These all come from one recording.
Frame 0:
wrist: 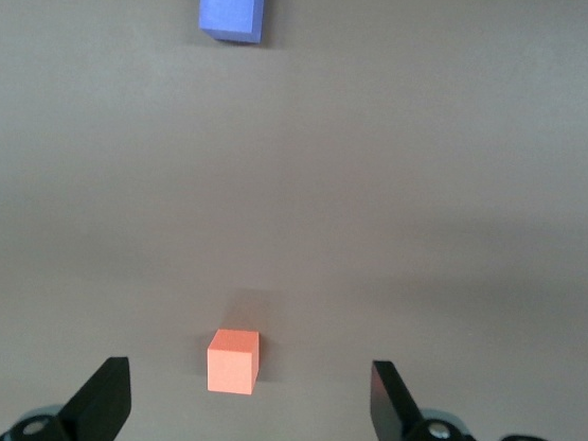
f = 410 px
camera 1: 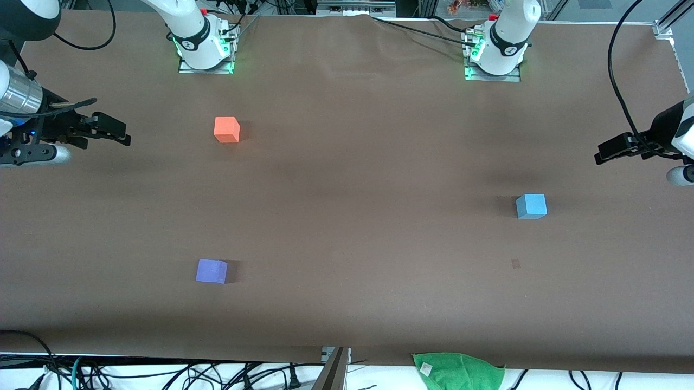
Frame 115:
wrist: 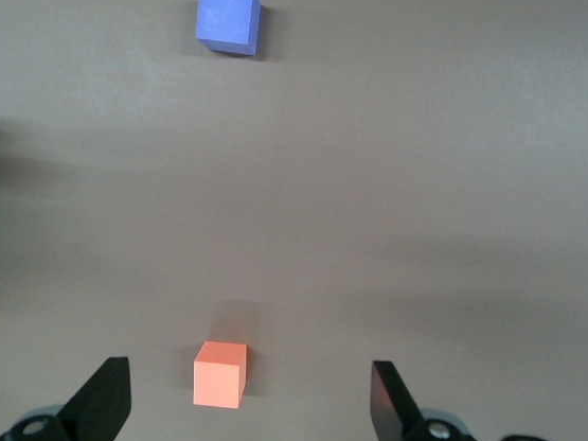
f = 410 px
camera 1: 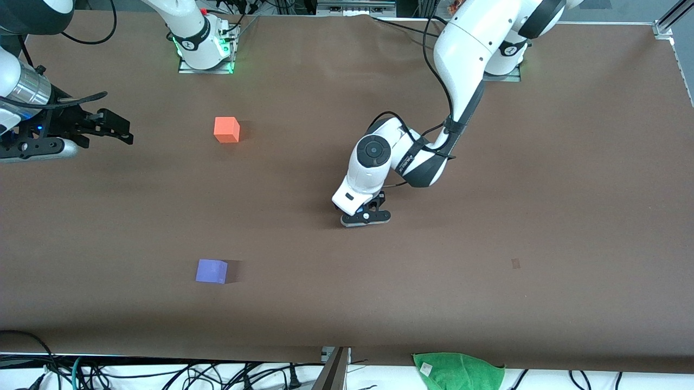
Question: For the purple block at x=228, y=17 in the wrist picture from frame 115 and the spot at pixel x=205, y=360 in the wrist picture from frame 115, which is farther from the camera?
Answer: The spot at pixel x=205, y=360 in the wrist picture from frame 115

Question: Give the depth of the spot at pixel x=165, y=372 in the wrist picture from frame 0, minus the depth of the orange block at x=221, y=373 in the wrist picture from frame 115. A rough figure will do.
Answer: 9 cm

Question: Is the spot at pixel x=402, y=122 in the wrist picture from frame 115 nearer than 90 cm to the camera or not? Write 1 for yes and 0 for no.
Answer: 1

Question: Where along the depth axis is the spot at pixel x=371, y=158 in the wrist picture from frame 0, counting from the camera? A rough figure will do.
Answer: 52 cm

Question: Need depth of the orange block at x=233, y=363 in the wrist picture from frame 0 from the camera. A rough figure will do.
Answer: 54 cm

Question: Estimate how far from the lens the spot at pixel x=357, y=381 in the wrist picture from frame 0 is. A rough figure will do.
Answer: 60 cm

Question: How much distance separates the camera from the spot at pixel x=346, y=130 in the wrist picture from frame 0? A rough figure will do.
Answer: 52 cm

